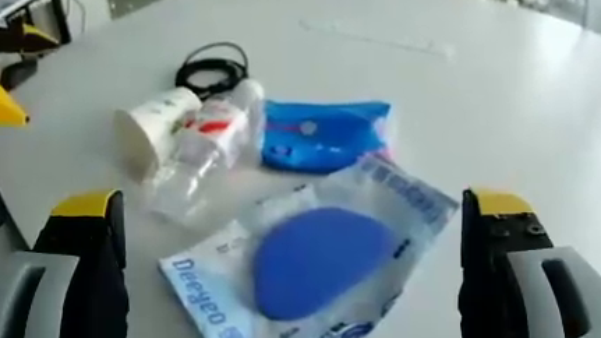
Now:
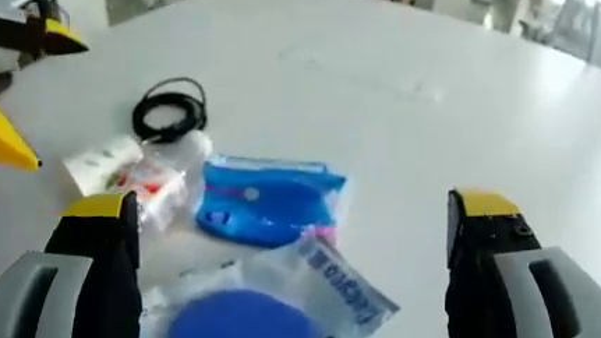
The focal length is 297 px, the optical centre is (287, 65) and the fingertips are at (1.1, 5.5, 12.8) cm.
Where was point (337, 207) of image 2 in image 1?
[385, 131]
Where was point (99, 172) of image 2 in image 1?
[163, 118]
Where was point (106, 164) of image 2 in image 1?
[169, 111]
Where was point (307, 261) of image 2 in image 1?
[371, 176]
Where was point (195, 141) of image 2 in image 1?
[250, 88]
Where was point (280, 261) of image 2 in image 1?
[347, 179]
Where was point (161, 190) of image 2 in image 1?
[228, 127]
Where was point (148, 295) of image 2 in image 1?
[227, 229]
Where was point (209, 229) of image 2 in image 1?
[273, 163]
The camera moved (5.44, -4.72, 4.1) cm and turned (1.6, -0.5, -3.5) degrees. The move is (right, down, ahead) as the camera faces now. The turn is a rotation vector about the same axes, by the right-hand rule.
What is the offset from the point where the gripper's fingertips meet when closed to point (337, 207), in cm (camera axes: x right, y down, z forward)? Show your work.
In image 1: (385, 131)
Lens distortion: too large to triangulate
Estimated depth ≈ 27.1 cm
Right of the camera ≈ 5.0 cm
Down from the camera ≈ 14.3 cm
Offset = (right, down, depth) - fingertips = (5.0, 14.3, 27.1) - (1.1, 5.5, 12.8) = (3.9, 8.8, 14.3) cm
If I closed now, would that point be between the fingertips? no
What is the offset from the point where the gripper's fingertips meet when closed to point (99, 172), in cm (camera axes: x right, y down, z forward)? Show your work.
In image 1: (163, 118)
Lens distortion: too large to triangulate
Estimated depth ≈ 21.7 cm
Right of the camera ≈ -17.0 cm
Down from the camera ≈ 9.7 cm
Offset = (right, down, depth) - fingertips = (-17.0, 9.7, 21.7) - (1.1, 5.5, 12.8) = (-18.1, 4.2, 8.9) cm
If I closed now, would that point be between the fingertips? no
